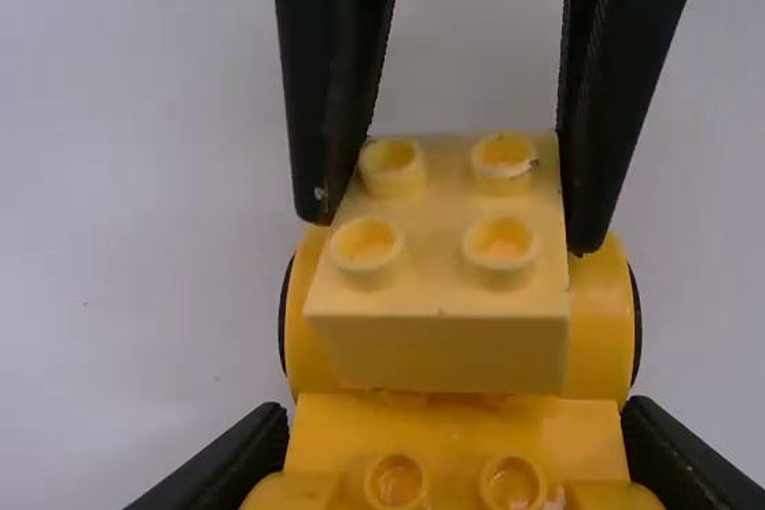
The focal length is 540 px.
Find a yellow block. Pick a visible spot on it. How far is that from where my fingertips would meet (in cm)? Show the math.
Where the fingertips would meet: pixel (454, 430), depth ≈ 9.5 cm
Yellow block: pixel (437, 293), depth ≈ 6.6 cm
Forward = object depth - fingertip depth = 6.6 - 9.5 = -2.9 cm
Right of the fingertips ≈ -0.2 cm
Down from the fingertips ≈ -2.7 cm
Distance = √(forward² + right² + down²) = √((-2.9)² + (-0.2)² + (-2.7)²) = 4.0 cm
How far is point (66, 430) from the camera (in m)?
0.10
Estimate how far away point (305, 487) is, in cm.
7.1
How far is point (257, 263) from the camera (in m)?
0.12
